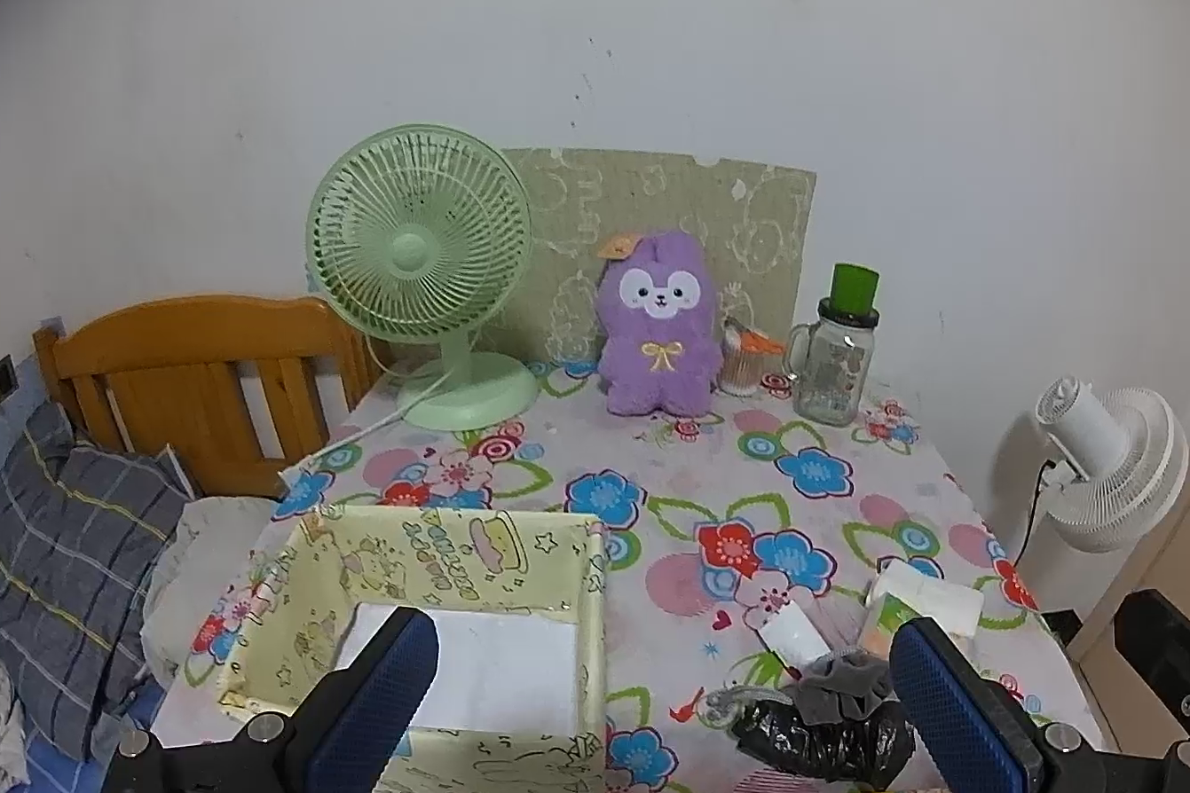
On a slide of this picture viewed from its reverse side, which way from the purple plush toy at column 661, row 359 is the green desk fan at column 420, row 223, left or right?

right

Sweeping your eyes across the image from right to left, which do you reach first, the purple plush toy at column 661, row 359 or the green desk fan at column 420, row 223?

the purple plush toy

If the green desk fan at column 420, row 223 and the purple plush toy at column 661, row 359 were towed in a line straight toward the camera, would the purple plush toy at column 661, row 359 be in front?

no

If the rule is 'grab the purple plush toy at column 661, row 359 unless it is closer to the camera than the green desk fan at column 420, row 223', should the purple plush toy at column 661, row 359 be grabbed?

yes

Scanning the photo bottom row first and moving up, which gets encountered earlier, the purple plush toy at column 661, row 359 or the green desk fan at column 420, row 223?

the purple plush toy

